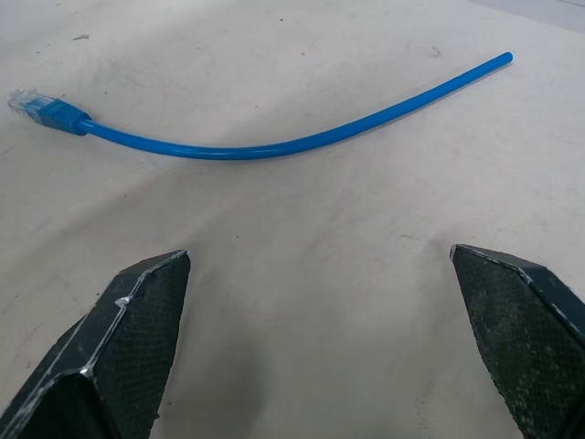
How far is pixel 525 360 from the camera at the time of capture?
0.228 feet

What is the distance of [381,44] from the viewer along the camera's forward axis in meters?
0.184

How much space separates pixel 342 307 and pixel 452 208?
0.054m

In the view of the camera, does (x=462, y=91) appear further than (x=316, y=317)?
Yes

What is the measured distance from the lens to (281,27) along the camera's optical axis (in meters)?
0.196

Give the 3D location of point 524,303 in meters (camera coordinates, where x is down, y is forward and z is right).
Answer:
(0.016, 0.070, 0.046)

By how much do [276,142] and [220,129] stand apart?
0.079ft

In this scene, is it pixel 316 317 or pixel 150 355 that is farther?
pixel 316 317

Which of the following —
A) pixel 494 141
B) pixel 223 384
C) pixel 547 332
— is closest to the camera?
pixel 547 332

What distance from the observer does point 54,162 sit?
138 millimetres

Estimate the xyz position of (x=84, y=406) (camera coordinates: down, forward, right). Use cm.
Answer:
(3.0, 5.8, -3.3)

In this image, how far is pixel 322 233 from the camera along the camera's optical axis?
11.6cm

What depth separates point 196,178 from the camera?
13.0 cm

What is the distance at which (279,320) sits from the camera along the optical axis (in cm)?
9.9

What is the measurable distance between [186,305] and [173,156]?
0.062 meters

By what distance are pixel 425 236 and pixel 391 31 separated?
0.432ft

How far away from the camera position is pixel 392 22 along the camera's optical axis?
19.4cm
